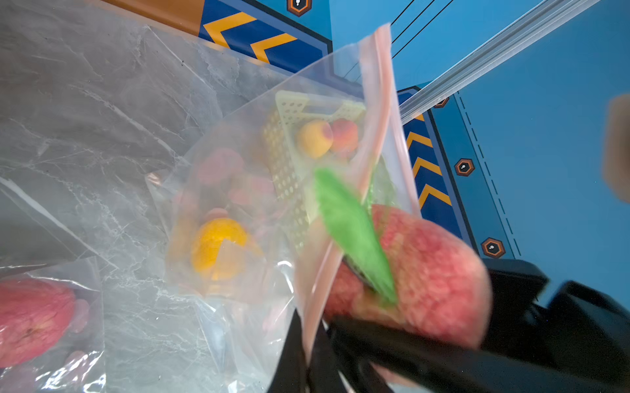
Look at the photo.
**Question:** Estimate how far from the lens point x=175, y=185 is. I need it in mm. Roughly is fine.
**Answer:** 287 millimeters.

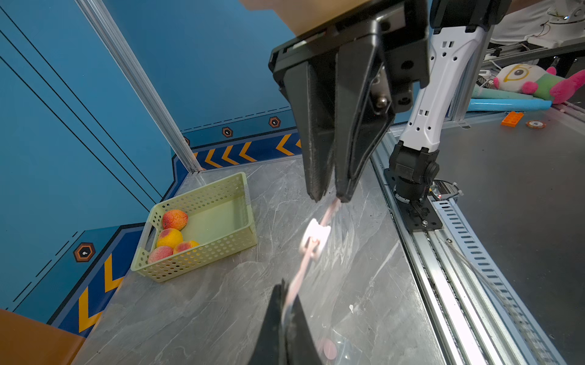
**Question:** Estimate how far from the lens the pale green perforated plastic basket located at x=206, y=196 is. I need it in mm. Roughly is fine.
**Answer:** 640 millimeters.

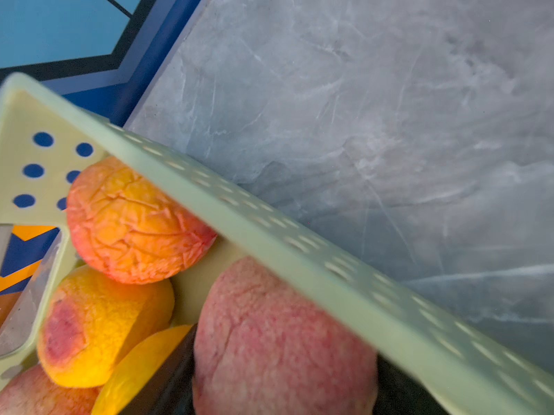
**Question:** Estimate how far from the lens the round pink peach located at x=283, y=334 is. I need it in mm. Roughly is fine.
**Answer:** 69 millimeters.

